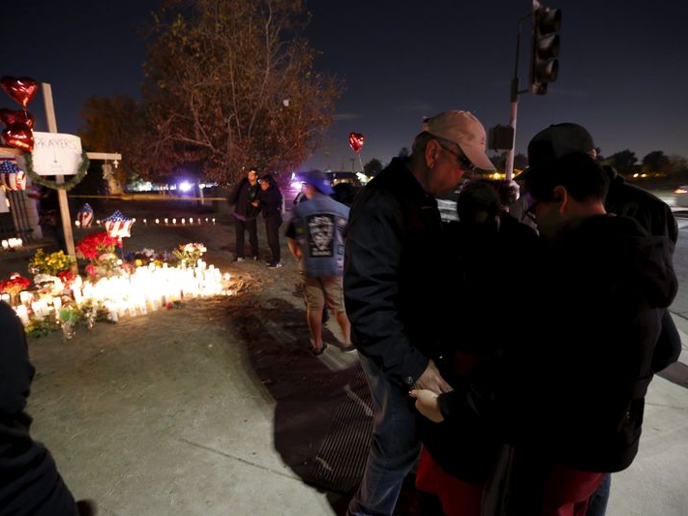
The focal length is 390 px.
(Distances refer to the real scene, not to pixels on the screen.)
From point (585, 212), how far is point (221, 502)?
8.69ft

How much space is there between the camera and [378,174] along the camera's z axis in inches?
78.1

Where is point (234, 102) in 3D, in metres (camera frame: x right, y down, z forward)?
(-3.99, -5.68, 14.29)

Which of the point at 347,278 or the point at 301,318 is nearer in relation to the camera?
the point at 347,278

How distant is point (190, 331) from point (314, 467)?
3.10 metres

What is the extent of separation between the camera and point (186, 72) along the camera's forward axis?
45.8 feet

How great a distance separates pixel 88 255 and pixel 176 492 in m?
5.19

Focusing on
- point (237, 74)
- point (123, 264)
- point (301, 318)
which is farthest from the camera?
point (237, 74)

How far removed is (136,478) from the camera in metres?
2.71

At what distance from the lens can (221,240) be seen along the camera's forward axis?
12212mm

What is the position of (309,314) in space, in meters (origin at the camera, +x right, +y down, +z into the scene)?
(-0.40, 0.65, 4.52)

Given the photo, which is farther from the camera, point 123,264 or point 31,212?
point 31,212

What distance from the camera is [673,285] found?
1262 millimetres

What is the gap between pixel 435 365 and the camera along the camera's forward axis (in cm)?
189

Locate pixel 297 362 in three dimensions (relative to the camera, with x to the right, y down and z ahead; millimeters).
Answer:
(-525, 1185, 4433)

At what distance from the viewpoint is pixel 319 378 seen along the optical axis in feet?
13.4

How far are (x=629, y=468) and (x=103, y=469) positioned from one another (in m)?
3.74

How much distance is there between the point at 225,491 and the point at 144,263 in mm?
5864

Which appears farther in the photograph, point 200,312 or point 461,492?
point 200,312

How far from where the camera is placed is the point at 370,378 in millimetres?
2085

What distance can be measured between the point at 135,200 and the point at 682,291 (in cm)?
3243

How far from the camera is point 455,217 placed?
1168 cm

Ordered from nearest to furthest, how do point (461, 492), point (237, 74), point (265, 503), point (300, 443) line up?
1. point (461, 492)
2. point (265, 503)
3. point (300, 443)
4. point (237, 74)
